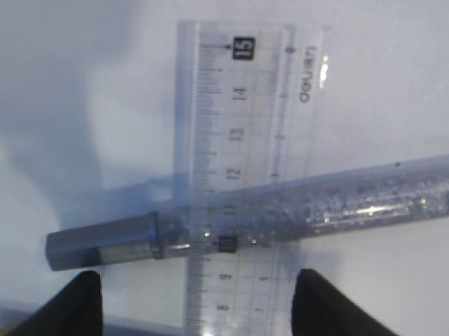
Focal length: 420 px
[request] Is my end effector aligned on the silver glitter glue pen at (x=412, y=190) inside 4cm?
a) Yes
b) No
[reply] b) No
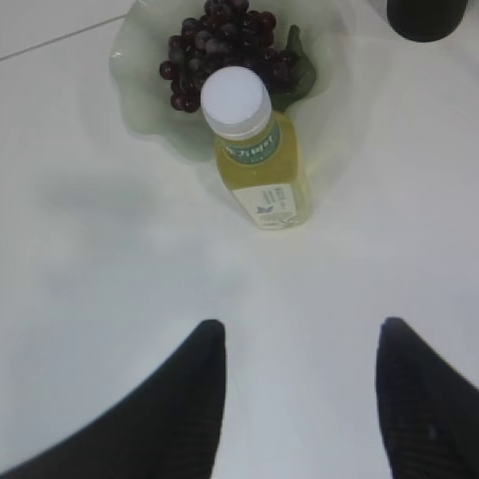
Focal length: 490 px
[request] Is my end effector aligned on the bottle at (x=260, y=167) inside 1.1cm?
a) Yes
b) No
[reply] b) No
